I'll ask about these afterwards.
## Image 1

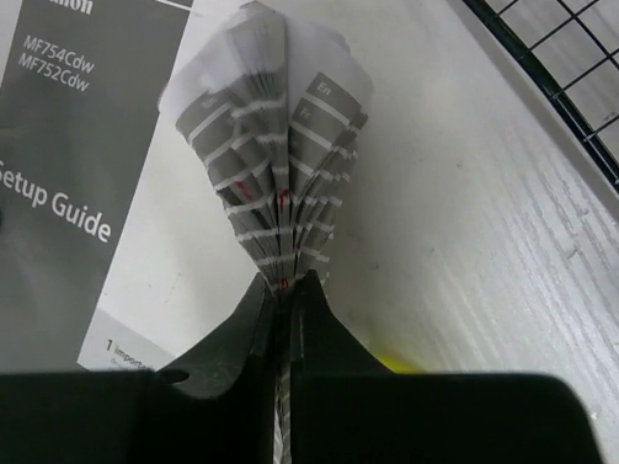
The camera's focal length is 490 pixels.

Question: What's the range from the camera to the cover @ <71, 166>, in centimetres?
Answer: 19.3 centimetres

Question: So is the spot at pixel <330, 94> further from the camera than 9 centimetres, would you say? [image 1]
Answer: yes

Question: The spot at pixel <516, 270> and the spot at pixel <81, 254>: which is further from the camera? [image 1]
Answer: the spot at pixel <81, 254>

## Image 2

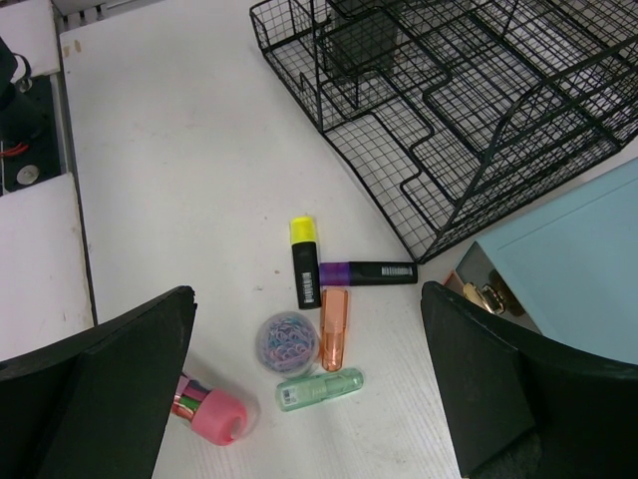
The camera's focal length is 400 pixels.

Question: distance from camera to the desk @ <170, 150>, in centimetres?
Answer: 52.1 centimetres

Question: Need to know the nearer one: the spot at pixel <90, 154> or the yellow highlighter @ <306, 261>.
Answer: the yellow highlighter @ <306, 261>

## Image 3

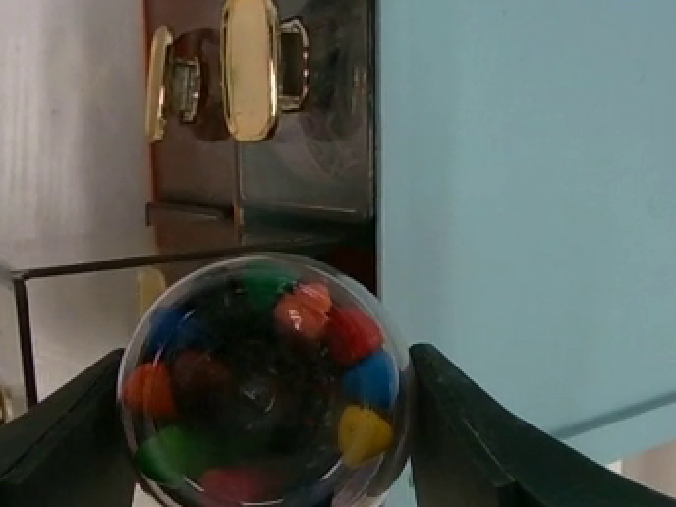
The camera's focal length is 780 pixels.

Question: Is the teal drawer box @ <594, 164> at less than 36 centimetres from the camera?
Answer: yes

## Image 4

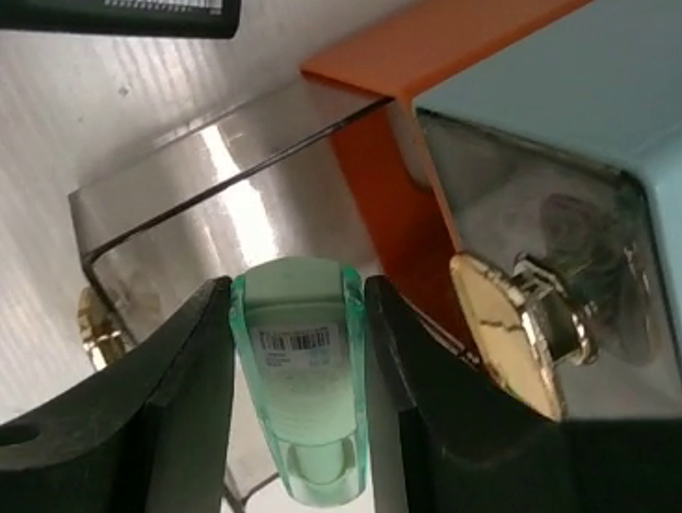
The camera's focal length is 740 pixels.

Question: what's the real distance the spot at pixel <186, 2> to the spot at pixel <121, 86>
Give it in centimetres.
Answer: 3.2 centimetres

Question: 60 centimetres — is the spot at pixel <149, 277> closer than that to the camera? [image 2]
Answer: yes

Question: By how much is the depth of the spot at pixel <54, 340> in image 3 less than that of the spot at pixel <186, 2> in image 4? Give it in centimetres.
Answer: 5.0 centimetres

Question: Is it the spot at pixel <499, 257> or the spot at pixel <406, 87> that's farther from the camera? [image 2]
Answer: the spot at pixel <406, 87>

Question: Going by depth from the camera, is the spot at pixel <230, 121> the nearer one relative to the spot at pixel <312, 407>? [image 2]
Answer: no

